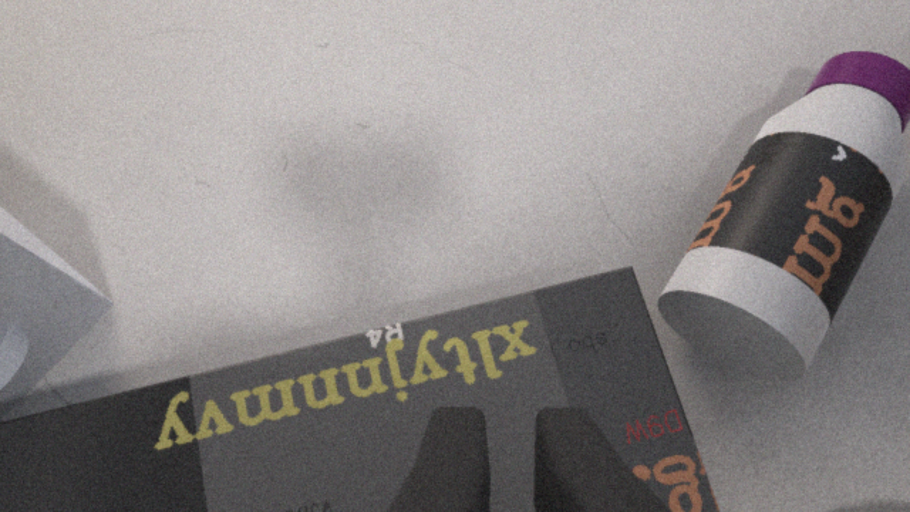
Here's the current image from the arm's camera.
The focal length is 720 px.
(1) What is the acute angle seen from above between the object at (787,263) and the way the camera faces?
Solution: 32°
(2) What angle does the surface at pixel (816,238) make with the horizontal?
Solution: 9°
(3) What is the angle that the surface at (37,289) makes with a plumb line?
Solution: 0°
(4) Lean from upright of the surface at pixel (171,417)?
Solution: 90°
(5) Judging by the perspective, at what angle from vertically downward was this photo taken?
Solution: 19°
